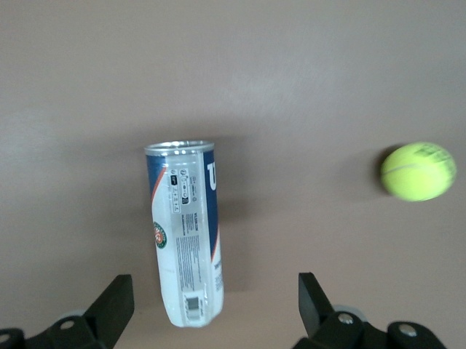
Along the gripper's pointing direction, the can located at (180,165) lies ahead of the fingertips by 12 centimetres.
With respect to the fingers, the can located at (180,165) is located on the left.
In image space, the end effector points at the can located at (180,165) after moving up.
